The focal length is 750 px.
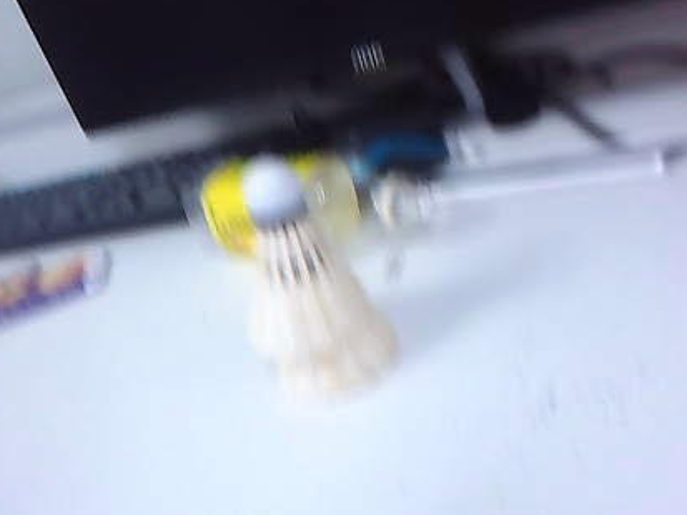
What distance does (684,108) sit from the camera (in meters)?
0.494

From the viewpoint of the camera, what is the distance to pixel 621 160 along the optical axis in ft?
1.481

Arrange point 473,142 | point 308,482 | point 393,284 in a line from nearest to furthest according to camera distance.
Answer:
point 308,482
point 393,284
point 473,142

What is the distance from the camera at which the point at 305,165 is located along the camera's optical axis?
1.529 feet

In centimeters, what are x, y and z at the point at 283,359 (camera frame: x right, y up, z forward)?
(-2.7, -4.7, 34.5)

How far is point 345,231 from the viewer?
18.80 inches

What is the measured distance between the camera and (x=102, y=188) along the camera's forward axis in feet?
2.250

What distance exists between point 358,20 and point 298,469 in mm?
306

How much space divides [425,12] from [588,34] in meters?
0.142

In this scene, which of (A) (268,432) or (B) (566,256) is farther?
(B) (566,256)

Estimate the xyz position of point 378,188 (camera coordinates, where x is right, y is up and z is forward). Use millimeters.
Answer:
(20, 40, 438)

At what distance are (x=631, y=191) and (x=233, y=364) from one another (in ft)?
0.786

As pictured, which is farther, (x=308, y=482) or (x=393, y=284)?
(x=393, y=284)

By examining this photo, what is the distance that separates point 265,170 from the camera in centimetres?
31.9

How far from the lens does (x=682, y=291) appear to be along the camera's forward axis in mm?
342

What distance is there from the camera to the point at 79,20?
1.875ft

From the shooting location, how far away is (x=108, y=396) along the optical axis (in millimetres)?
421

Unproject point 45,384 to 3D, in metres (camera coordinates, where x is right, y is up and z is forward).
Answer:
(-0.182, -0.078, 0.457)

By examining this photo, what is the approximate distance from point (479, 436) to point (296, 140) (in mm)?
343

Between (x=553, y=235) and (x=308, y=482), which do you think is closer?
(x=308, y=482)

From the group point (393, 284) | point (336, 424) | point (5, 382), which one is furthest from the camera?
point (5, 382)

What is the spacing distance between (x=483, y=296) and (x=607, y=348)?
77 millimetres

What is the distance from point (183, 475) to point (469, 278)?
0.178m
